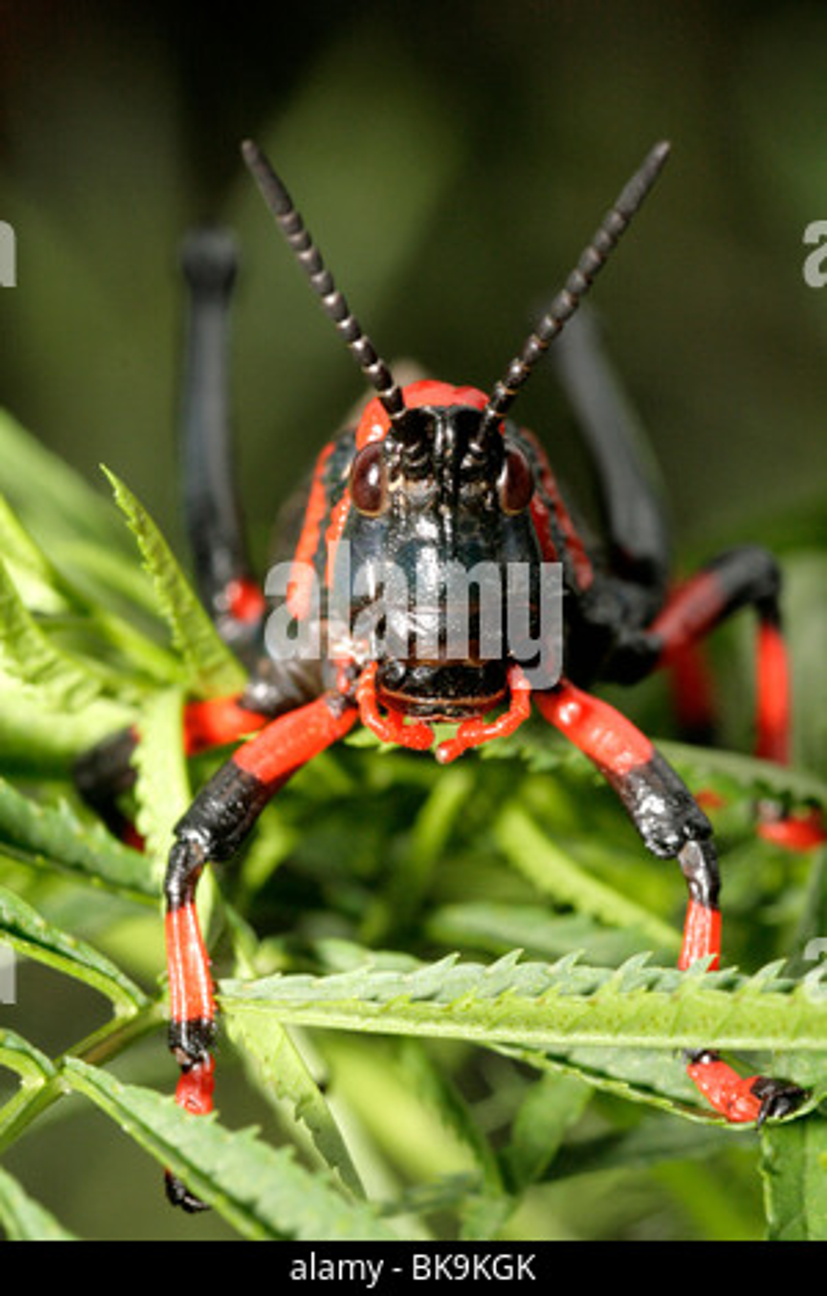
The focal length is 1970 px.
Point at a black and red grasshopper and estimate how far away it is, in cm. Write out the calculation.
Position in the image: (442, 517)
Endpoints: (252, 144), (731, 1120)
Size in the image = √((731 - 252)² + (1120 - 144)²) = 1087 px
Real size ≈ 5.5 cm
Depth = focal length · real size / size in the image = 1970 · 5.5 / 1087 = 10.0 cm
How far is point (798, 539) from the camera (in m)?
0.136
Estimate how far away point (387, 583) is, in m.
0.096
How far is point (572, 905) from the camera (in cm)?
9.8
